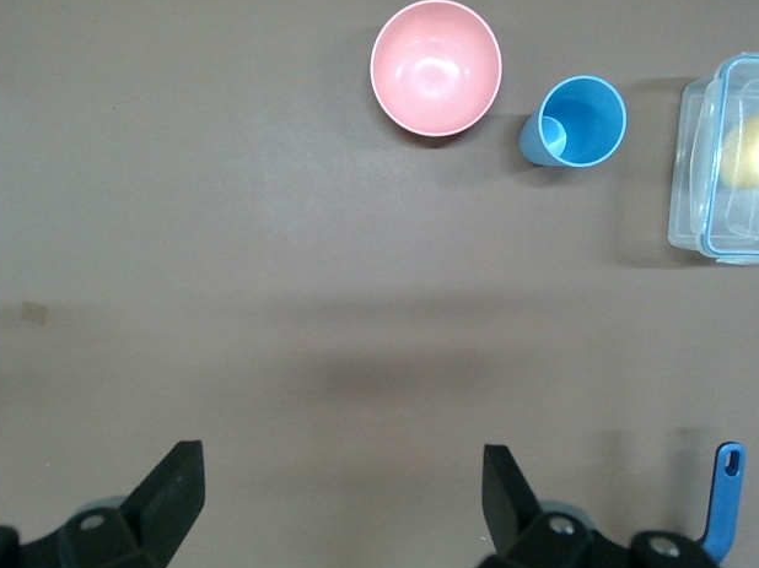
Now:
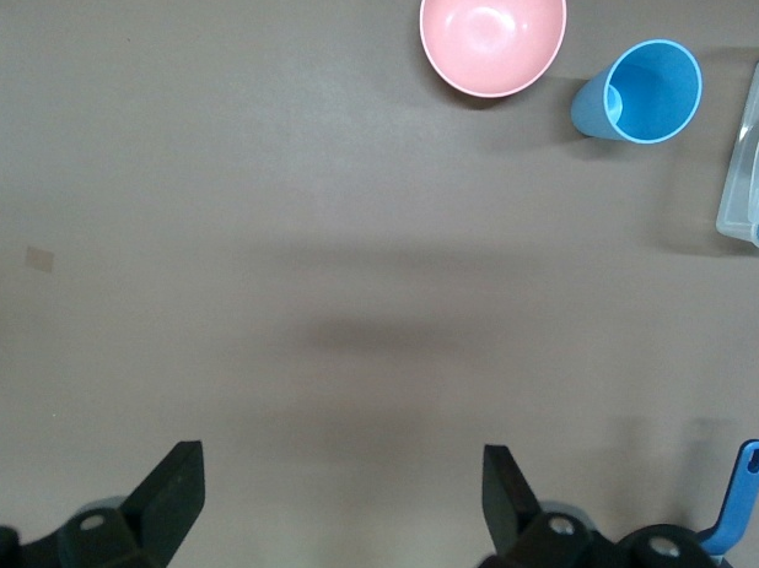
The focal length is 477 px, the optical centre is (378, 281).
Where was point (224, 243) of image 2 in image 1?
[206, 286]
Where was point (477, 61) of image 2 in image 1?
[428, 106]
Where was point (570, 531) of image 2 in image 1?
on the gripper
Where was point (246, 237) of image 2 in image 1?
[227, 279]
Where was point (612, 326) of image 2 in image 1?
[582, 342]
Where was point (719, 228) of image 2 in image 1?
[671, 242]
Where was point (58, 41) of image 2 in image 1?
[51, 114]
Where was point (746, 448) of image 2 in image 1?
[721, 451]
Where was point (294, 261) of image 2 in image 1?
[273, 299]
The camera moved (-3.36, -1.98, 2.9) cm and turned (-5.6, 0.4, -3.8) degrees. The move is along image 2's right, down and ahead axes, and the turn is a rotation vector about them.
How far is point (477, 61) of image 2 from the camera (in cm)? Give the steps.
Same point in image 1: (428, 106)
Lens distortion: small
Corrected for the turn = (428, 106) rotated by (5.6, -0.4, 3.8) degrees = (440, 55)
Parallax in x = 440 − 477 = -37 px
Pixels from centre = 440 − 378 = 62 px
Depth = (focal length × move right − pixels from centre × move ahead) / parallax = (477 × (-3.36) − 62 × 2.9) / (-37) = (-1602.72 − 179.8) / (-37) = -1782.52 / (-37) = 48.2 cm
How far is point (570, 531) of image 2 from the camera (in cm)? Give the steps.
Same point in image 1: it moves with the camera, so can't triangulate
Depth by eye ≈ 10.1 cm
